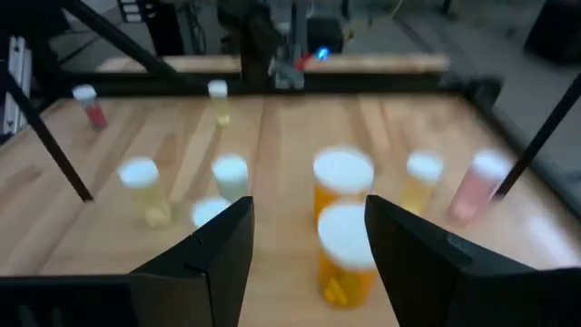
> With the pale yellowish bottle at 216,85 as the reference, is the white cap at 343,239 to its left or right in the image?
right
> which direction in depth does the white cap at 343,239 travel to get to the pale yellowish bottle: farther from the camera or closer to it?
farther
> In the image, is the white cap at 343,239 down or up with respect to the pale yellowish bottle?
down
